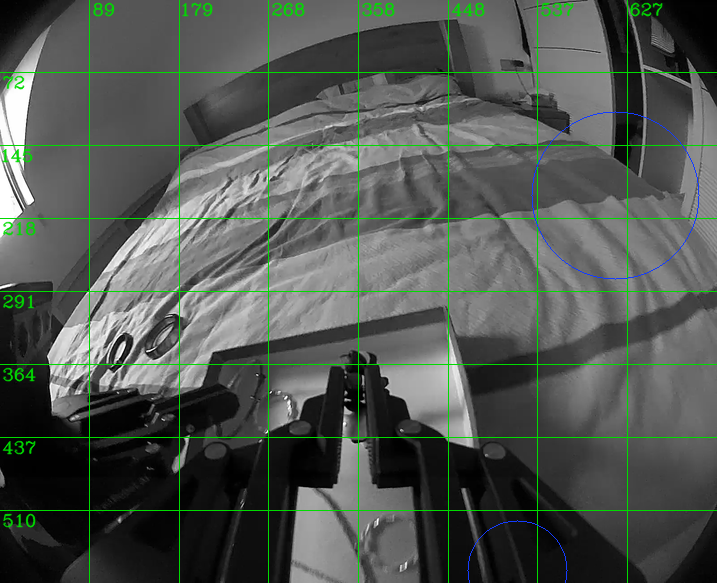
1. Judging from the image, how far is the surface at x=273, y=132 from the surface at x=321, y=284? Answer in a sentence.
The distance separating the surface at x=273, y=132 and the surface at x=321, y=284 is roughly 48.6 in.
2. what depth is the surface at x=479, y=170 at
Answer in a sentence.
The camera sees the surface at x=479, y=170 at a depth of 14.6 in.
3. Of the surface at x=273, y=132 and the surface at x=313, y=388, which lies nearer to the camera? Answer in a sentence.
Between the surface at x=273, y=132 and the surface at x=313, y=388, the one closer to the camera is the surface at x=313, y=388.
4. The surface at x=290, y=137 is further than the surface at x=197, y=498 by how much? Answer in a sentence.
Depth-wise, the surface at x=290, y=137 exceeds the surface at x=197, y=498 by 40.1 in.
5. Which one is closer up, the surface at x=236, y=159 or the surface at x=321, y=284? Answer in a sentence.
Looking at the surface at x=236, y=159 and the surface at x=321, y=284, the camera sits closer to the surface at x=321, y=284.
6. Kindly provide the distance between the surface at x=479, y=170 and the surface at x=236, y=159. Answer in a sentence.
From the surface at x=479, y=170 to the surface at x=236, y=159 it is 45.3 in.
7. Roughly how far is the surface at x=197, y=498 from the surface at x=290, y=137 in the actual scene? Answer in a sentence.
The distance from the surface at x=197, y=498 to the surface at x=290, y=137 is 52.0 in.
